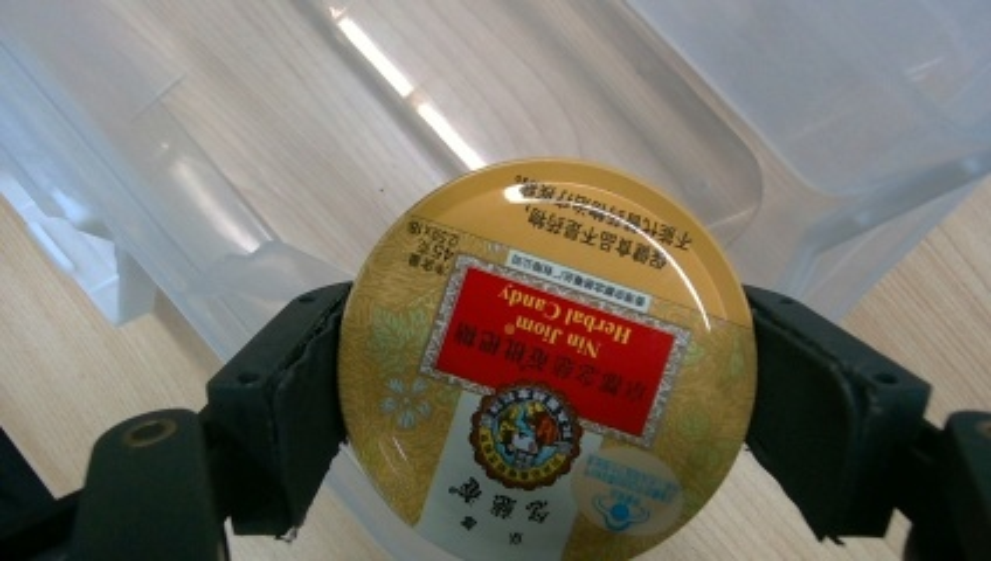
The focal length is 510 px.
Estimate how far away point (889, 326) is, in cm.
21.1
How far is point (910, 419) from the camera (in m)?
0.06
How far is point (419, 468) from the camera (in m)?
0.08
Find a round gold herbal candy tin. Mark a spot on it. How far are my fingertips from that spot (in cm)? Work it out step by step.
Where the fingertips would meet: at (534, 309), depth ≈ 11.2 cm
Round gold herbal candy tin: at (548, 361), depth ≈ 7.9 cm
Ahead = object depth − fingertip depth = 7.9 − 11.2 = -3.3 cm
Right of the fingertips ≈ -0.1 cm
Down from the fingertips ≈ 0.6 cm
Distance = √(ahead² + right² + down²) = √((-3.3)² + (-0.1)² + 0.6²) = 3.4 cm
